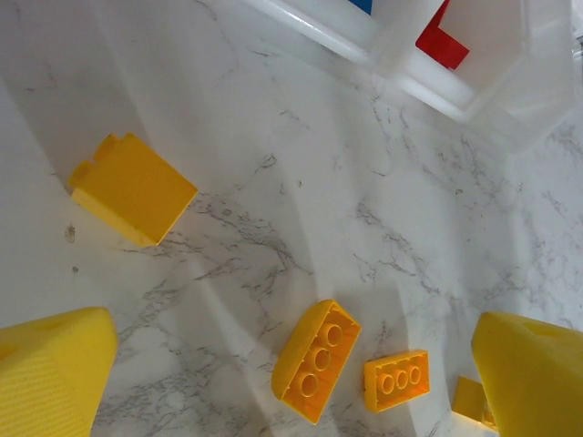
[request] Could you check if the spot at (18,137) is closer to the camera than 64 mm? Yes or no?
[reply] No
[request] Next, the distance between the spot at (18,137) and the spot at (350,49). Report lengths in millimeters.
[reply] 193 mm
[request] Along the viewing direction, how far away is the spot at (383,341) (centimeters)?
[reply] 27.2 cm
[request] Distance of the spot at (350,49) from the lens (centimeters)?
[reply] 23.4 cm
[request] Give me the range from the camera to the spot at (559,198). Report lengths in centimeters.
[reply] 52.7 cm
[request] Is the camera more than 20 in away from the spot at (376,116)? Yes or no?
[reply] No
